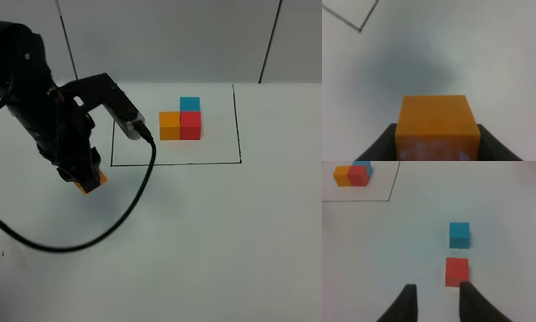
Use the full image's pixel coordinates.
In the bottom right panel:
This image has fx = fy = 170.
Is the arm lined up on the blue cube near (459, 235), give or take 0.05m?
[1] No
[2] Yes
1
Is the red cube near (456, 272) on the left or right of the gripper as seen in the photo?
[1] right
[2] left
1
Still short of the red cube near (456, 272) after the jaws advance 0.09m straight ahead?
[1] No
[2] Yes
2
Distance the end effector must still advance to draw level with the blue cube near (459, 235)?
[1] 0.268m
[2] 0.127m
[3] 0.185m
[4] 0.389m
1
